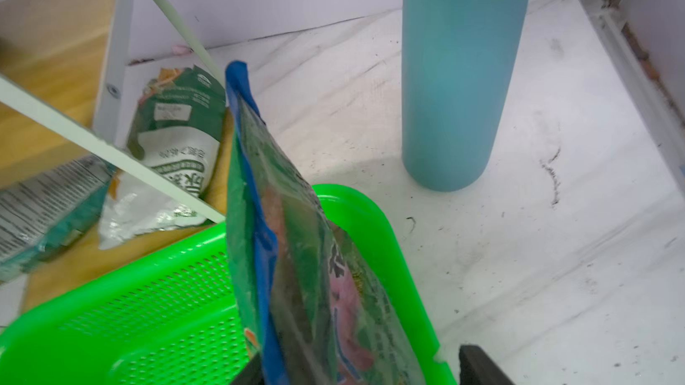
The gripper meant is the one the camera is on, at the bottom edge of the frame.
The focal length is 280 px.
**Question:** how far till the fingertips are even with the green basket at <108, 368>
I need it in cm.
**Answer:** 13.0 cm

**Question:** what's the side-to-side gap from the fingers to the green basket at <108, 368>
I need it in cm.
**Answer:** 27.9 cm to the left

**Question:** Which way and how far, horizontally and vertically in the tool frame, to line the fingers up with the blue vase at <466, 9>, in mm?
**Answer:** 53 mm to the right, 107 mm up

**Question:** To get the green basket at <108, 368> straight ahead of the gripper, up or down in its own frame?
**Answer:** Down

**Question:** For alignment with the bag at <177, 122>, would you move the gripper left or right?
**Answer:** Left

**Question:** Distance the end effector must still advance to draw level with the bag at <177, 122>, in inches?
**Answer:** 10.5 in

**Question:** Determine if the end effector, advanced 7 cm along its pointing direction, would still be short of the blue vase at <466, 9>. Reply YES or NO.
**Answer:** YES

